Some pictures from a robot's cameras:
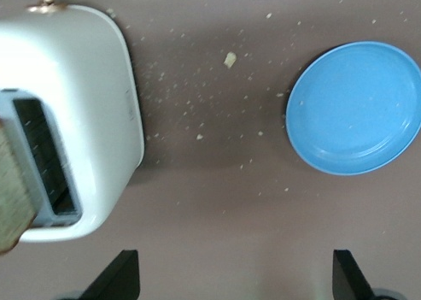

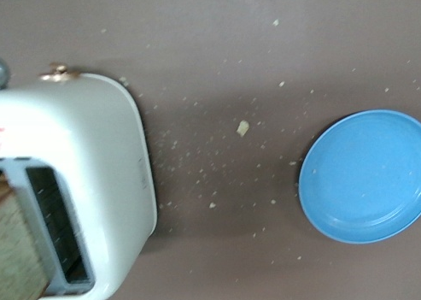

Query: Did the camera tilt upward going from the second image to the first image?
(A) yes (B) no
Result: (B) no
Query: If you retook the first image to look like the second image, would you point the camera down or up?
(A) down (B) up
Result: (B) up
